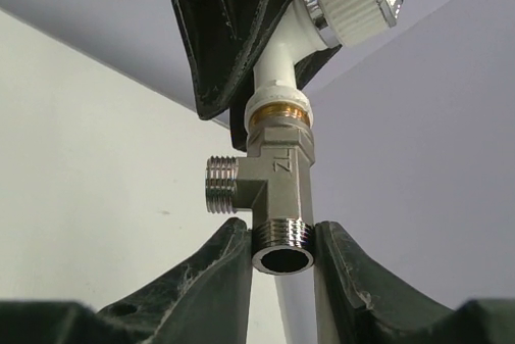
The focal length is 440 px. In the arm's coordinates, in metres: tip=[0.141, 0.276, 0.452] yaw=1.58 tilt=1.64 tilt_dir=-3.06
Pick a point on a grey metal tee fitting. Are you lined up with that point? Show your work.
Grey metal tee fitting: pixel (279, 185)
Going straight down, the gripper lands at: (283, 225)
Error right in the picture ≈ -0.006 m
Error up in the picture ≈ 0.012 m
Picture right, in the arm's axes = (cos(yaw), sin(yaw)) = (cos(1.58), sin(1.58)) = (-0.009, 1.000)
Picture up, in the arm's axes = (-sin(yaw), cos(yaw)) = (-1.000, -0.009)
Move = error right × picture right + error up × picture up = -0.006 × (-0.009, 1.000) + 0.012 × (-1.000, -0.009) = (-0.012, -0.006) m
New position = tip + move = (0.141, 0.276) + (-0.012, -0.006) = (0.129, 0.270) m
Distance to move = √((-0.012)² + (-0.006)²) = 0.013 m
Lined up (within 0.02 m)? 0.013 < 0.02, so yes
